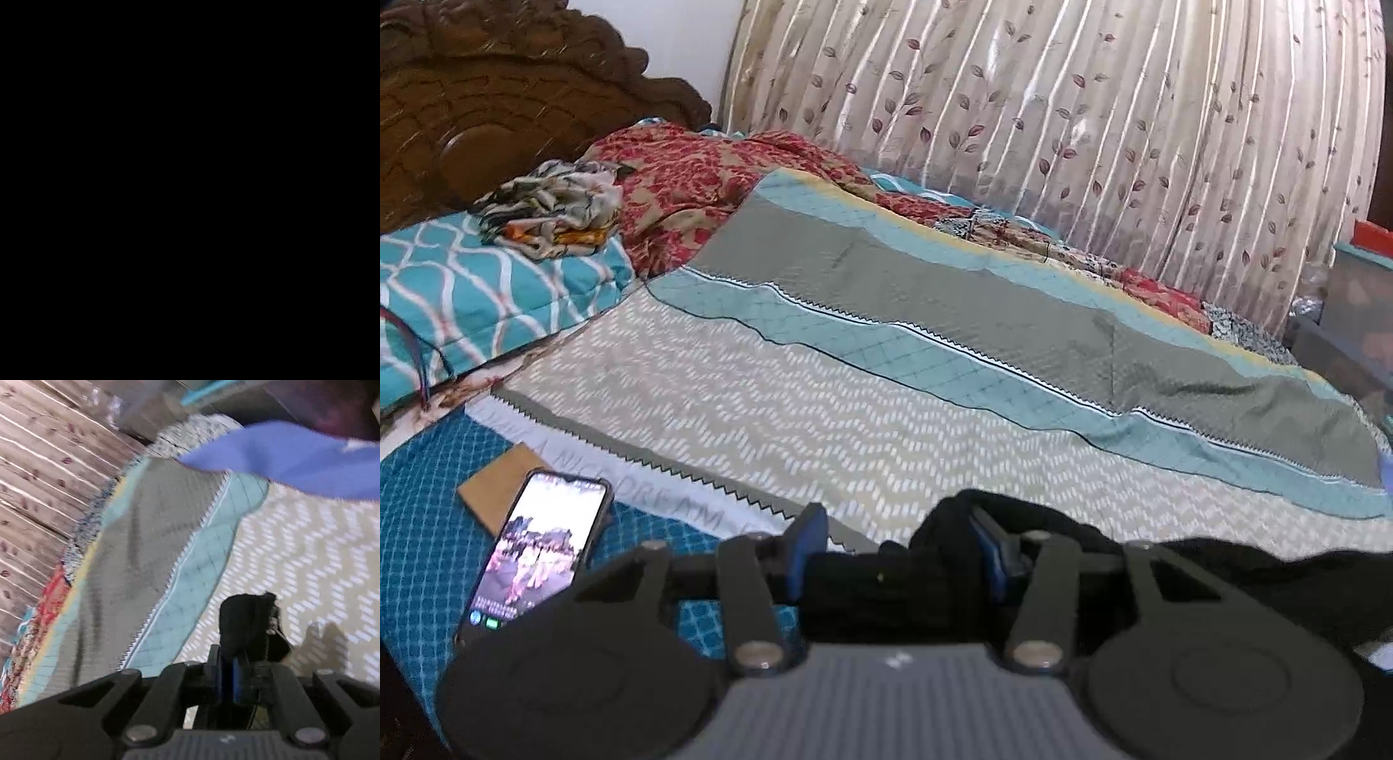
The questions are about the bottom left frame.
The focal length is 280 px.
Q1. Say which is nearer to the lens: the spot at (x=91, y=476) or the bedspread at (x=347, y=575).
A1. the bedspread at (x=347, y=575)

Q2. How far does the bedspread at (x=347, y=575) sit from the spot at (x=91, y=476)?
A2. 44.6 inches

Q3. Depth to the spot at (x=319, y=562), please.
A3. 11.5 inches

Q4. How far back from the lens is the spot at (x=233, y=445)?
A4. 18.7 inches

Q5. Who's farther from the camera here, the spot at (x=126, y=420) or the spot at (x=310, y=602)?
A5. the spot at (x=126, y=420)

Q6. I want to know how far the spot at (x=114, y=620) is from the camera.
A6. 22.7 inches

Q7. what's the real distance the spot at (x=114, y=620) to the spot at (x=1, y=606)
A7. 35.7 inches

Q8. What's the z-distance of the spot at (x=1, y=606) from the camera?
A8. 43.9 inches

